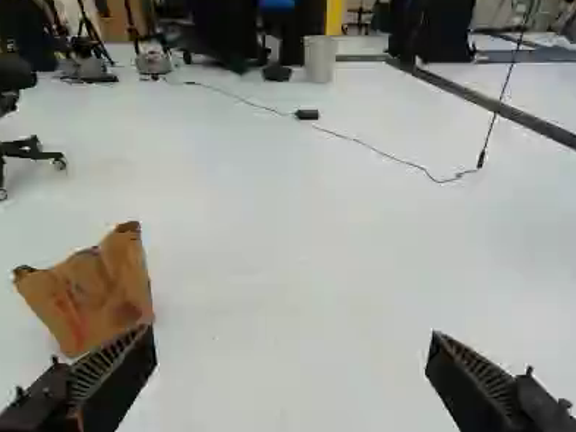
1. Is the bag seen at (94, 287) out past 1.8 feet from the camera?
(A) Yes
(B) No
A
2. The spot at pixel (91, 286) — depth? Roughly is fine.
4 feet
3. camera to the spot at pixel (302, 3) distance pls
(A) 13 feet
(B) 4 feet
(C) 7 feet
A
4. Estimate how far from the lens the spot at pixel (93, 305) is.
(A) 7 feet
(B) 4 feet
B
